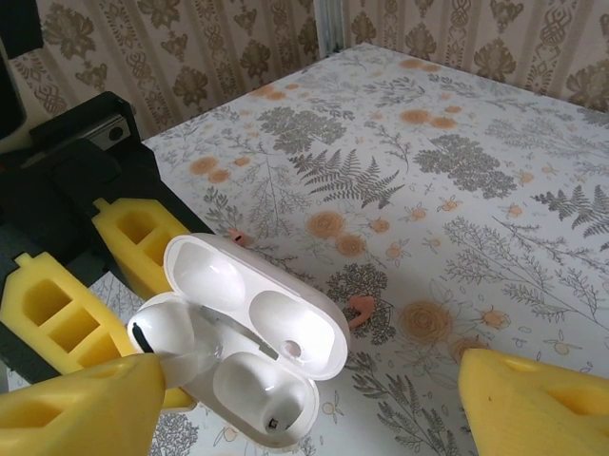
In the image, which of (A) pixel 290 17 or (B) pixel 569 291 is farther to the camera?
(A) pixel 290 17

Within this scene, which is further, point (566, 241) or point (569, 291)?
point (566, 241)

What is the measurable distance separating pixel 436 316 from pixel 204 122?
47.7 cm

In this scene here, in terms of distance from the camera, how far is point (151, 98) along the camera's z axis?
644 mm

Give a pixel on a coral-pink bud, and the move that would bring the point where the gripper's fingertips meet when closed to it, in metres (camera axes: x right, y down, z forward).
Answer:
(361, 310), offset (0.044, 0.034, 0.221)

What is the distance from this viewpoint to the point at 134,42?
0.586 meters

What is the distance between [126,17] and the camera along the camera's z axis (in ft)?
1.848

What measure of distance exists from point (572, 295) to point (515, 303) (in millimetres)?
46

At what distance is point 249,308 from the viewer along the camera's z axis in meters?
0.101

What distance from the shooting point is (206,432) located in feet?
0.881

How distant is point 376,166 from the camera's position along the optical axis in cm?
45.7

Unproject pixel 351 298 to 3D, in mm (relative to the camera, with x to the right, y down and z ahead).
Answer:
(38, 62, 323)

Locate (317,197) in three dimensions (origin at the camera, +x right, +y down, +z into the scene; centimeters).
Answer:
(1.2, -3.6, 43.4)

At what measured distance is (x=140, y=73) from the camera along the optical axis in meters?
0.614

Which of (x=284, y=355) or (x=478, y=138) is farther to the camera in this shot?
(x=478, y=138)

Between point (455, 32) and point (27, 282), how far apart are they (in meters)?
0.661

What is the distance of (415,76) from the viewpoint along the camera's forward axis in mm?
614

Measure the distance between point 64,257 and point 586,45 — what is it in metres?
0.591
